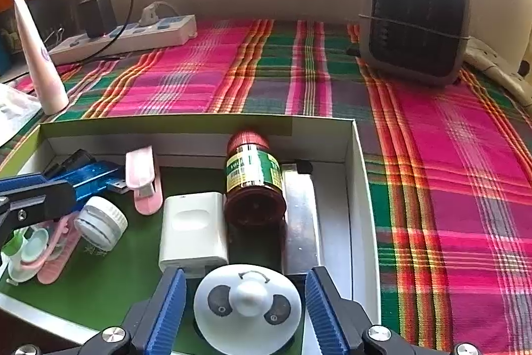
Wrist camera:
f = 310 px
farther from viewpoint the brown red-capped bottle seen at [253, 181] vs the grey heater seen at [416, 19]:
grey heater
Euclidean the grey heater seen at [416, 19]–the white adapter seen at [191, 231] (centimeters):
28.3
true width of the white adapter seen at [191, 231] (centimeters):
3.2
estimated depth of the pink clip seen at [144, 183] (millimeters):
165
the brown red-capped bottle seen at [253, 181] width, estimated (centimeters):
2.8
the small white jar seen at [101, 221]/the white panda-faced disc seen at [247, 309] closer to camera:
white panda-faced disc
